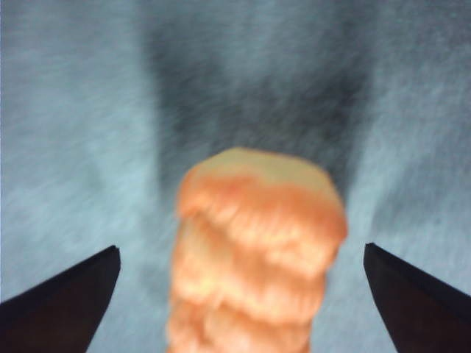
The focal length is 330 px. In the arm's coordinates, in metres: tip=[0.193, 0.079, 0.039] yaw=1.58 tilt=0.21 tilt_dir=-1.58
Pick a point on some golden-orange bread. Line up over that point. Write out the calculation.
Golden-orange bread: at (257, 251)
Going straight down, the gripper lands at: (244, 255)
Error right in the image ~ 0.007 m
Error up in the image ~ 0.013 m
Image right, in the arm's axes = (cos(yaw), sin(yaw)) = (cos(1.58), sin(1.58)) = (-0.009, 1.000)
Image up, in the arm's axes = (-sin(yaw), cos(yaw)) = (-1.000, -0.009)
Move = error right * image right + error up * image up = 0.007 * (-0.009, 1.000) + 0.013 * (-1.000, -0.009) = (-0.013, 0.007) m
New position = tip + move = (0.193, 0.079) + (-0.013, 0.007) = (0.180, 0.086) m
Length of the move = sqrt((-0.013)**2 + 0.007**2) = 0.015 m
Already lined up (within 0.02 m)? 0.015 < 0.02, so yes
